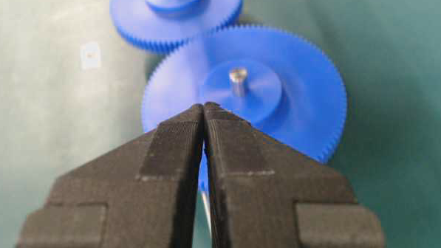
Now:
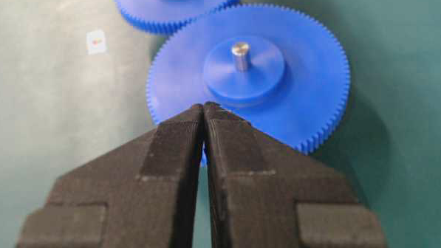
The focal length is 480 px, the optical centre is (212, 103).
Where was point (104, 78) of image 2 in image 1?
[98, 94]
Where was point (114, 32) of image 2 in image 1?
[109, 46]
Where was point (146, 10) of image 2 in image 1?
[143, 28]
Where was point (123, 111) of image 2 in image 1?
[116, 128]
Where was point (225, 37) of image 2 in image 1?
[222, 60]
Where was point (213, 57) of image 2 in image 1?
[210, 81]
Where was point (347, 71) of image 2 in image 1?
[344, 100]
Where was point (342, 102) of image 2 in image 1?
[338, 131]
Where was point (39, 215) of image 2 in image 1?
on the gripper
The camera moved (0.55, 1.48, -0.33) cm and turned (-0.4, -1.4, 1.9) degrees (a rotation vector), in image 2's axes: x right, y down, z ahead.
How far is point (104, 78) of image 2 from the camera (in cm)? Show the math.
Same point in image 1: (98, 94)
Lens distortion: small
Without the rotation = (98, 94) rotated by (0.4, 1.4, -1.9) degrees = (110, 94)
Shift in y = 94 - 78 = 16 px
Pixels from centre = 94 - 103 = -9 px
Depth = (focal length * move down - pixels from centre * move ahead) / shift = (480 * 1.48 - (-9) * (-0.33)) / 16 = (710.4 - 2.97) / 16 = 707.43 / 16 = 44.2 cm
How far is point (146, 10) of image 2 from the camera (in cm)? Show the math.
Same point in image 1: (143, 28)
Lens distortion: small
Without the rotation = (143, 28) rotated by (0.4, 1.4, -1.9) degrees = (152, 27)
Shift in y = 27 - 10 = 17 px
Pixels from centre = 27 - 103 = -76 px
Depth = (focal length * move down - pixels from centre * move ahead) / shift = (480 * 1.48 - (-76) * (-0.33)) / 17 = (710.4 - 25.08) / 17 = 685.32 / 17 = 40.3 cm
